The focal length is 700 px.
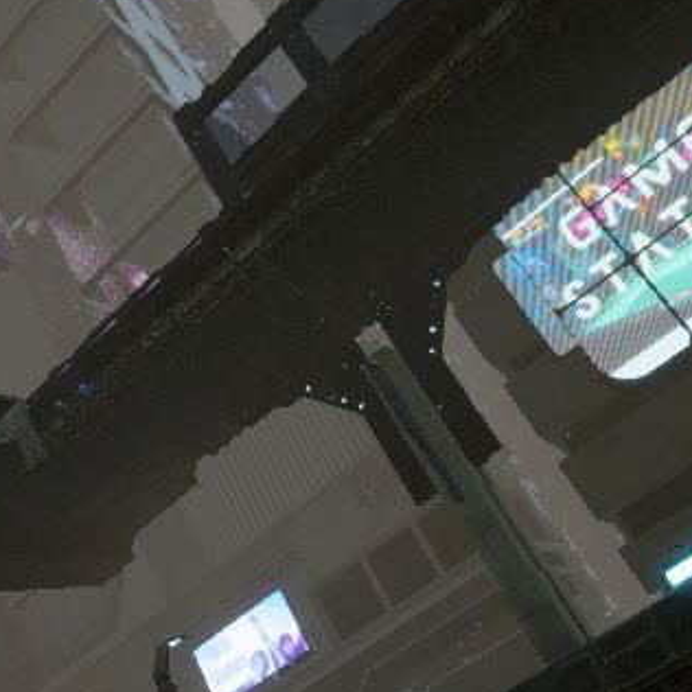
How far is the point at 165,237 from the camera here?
37.3 m

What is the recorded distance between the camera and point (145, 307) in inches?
586

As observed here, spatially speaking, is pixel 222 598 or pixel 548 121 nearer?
pixel 548 121

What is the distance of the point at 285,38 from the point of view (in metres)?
15.1

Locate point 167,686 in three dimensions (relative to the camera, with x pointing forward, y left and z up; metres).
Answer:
(15.26, 4.07, -7.79)

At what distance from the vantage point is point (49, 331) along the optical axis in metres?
38.8

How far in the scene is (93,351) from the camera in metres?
15.1

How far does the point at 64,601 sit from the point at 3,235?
21.0 m

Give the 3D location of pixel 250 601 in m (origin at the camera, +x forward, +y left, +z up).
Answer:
(28.76, 4.02, -10.90)

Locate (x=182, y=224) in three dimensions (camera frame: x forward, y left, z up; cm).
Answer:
(3698, 798, 572)

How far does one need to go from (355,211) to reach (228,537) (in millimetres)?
20007

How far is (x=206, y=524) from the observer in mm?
30951

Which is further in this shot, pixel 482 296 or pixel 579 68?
pixel 482 296

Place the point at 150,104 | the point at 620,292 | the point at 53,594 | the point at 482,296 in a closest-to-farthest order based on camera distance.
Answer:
the point at 620,292, the point at 482,296, the point at 53,594, the point at 150,104

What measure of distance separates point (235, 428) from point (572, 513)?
5140 cm

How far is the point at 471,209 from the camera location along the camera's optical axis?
51.3 feet

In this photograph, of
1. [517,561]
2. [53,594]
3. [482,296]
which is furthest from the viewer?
[53,594]

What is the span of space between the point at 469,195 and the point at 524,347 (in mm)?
8352

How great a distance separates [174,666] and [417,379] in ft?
71.7

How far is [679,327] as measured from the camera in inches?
757

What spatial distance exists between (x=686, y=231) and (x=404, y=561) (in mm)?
15136

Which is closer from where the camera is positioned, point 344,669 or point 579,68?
point 579,68

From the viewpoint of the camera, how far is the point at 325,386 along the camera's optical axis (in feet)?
53.9
